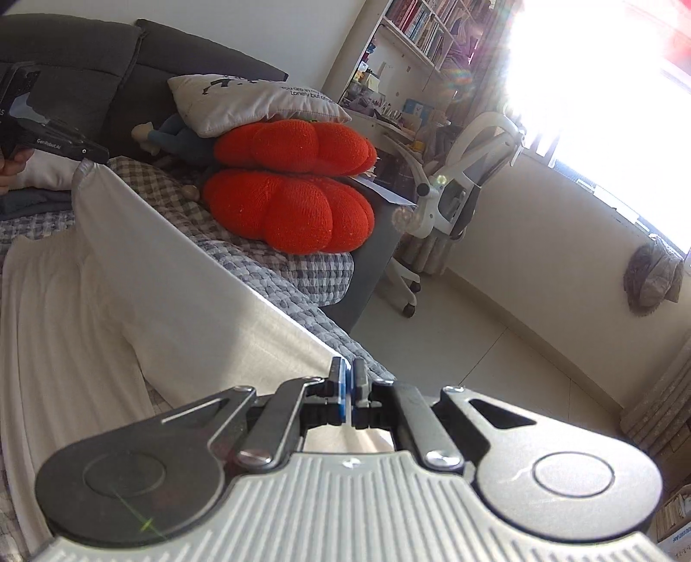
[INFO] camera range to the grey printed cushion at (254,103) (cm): 57.1
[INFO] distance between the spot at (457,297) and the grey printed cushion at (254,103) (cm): 177.6
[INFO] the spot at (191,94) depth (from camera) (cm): 60.8
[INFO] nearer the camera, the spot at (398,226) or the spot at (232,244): spot at (232,244)
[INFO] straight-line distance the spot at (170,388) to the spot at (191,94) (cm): 71.6
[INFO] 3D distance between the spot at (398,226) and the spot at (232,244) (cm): 48.3
